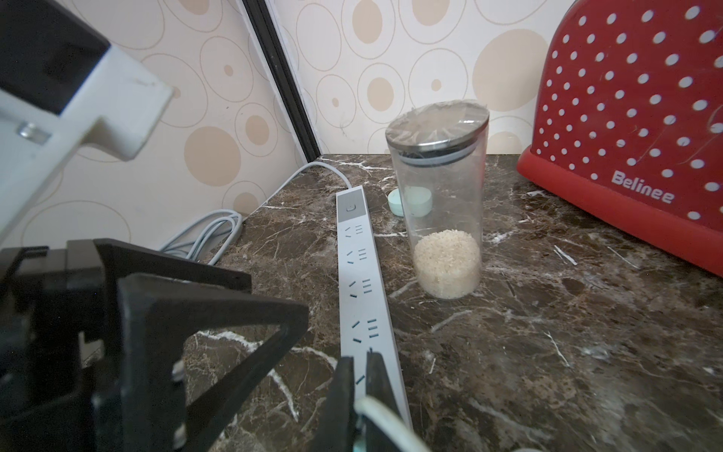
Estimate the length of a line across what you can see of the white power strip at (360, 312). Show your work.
Actual span ≈ 4.5 cm
Edge pixels: (339, 317), (389, 307)
Apparent span = √((389 − 339)² + (317 − 307)²) = 51 px
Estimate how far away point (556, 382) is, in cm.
17.7
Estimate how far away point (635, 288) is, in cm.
20.8
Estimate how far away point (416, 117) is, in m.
0.185
